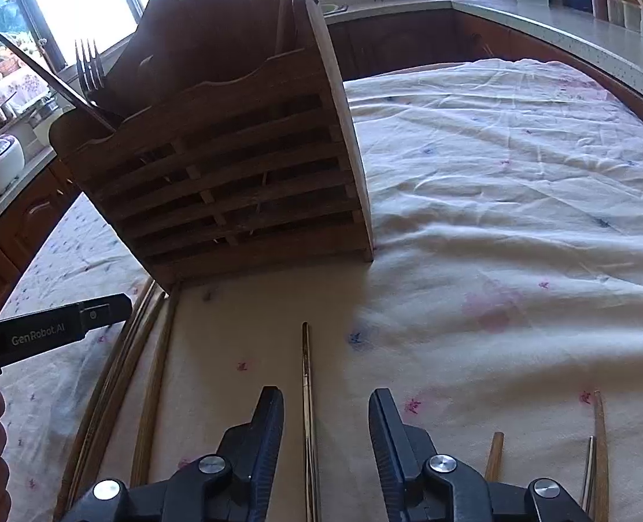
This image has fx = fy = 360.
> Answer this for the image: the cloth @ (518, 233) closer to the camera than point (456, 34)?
yes
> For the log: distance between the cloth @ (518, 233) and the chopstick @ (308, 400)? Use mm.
about 142 millimeters
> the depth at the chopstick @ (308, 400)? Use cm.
about 14.3 centimeters
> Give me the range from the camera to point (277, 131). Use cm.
about 14.5 centimeters
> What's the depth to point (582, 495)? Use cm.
about 8.0 centimeters
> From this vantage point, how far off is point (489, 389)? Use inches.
about 4.9 inches
